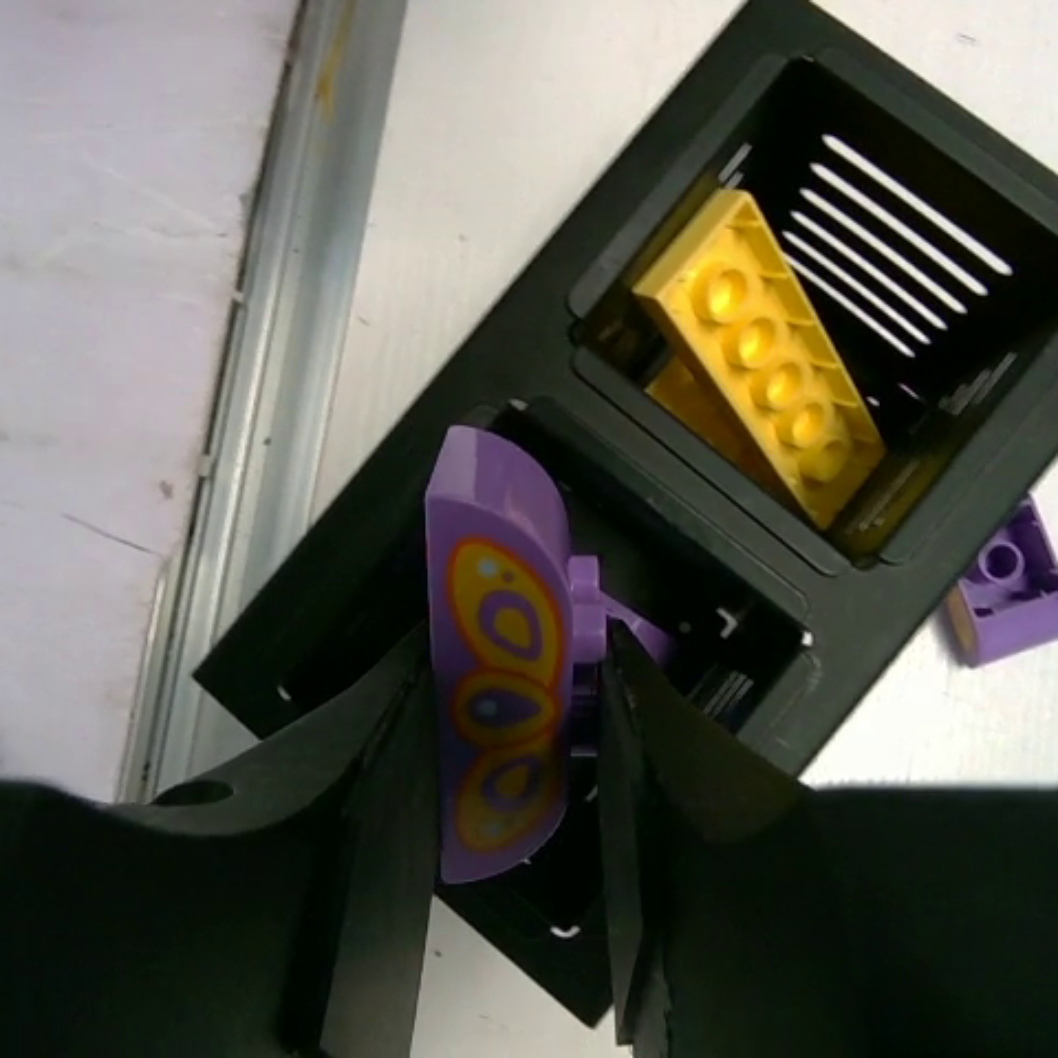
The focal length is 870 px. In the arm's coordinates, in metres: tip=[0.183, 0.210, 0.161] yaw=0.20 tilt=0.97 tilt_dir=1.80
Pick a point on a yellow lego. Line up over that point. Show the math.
Yellow lego: pixel (721, 292)
Where the gripper would land: (526, 637)
Offset right in the picture: about 0.040 m
Offset up in the picture: about 0.079 m
Picture right, in the arm's axes = (cos(yaw), sin(yaw)) = (cos(0.20), sin(0.20)) = (0.980, 0.199)
Picture up, in the arm's axes = (-sin(yaw), cos(yaw)) = (-0.199, 0.980)
Move = offset right * picture right + offset up * picture up = 0.040 * (0.980, 0.199) + 0.079 * (-0.199, 0.980) = (0.023, 0.085) m
Goal = tip + move = (0.183, 0.210) + (0.023, 0.085) = (0.206, 0.295) m
Length of the move = sqrt(0.023^2 + 0.085^2) = 0.088 m
Already lined up (within 0.02 m)? 0.088 >= 0.02, so no
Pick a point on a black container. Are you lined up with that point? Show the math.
Black container: pixel (1015, 303)
Where the gripper would land: (526, 637)
Offset right in the picture: about 0.105 m
Offset up in the picture: about 0.075 m
Picture right, in the arm's axes = (cos(yaw), sin(yaw)) = (cos(0.20), sin(0.20)) = (0.980, 0.199)
Picture up, in the arm's axes = (-sin(yaw), cos(yaw)) = (-0.199, 0.980)
Move = offset right * picture right + offset up * picture up = 0.105 * (0.980, 0.199) + 0.075 * (-0.199, 0.980) = (0.088, 0.094) m
Goal = tip + move = (0.183, 0.210) + (0.088, 0.094) = (0.271, 0.304) m
Length of the move = sqrt(0.088^2 + 0.094^2) = 0.129 m
Lined up (within 0.02 m)? 0.129 >= 0.02, so no
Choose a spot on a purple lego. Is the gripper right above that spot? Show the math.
Purple lego: pixel (1010, 605)
Where the gripper would land: (526, 637)
Offset right in the picture: about 0.144 m
Offset up in the picture: about 0.009 m
Picture right, in the arm's axes = (cos(yaw), sin(yaw)) = (cos(0.20), sin(0.20)) = (0.980, 0.199)
Picture up, in the arm's axes = (-sin(yaw), cos(yaw)) = (-0.199, 0.980)
Move = offset right * picture right + offset up * picture up = 0.144 * (0.980, 0.199) + 0.009 * (-0.199, 0.980) = (0.139, 0.037) m
Goal = tip + move = (0.183, 0.210) + (0.139, 0.037) = (0.322, 0.247) m
Length of the move = sqrt(0.139^2 + 0.037^2) = 0.144 m
Lined up (within 0.02 m)? 0.144 >= 0.02, so no
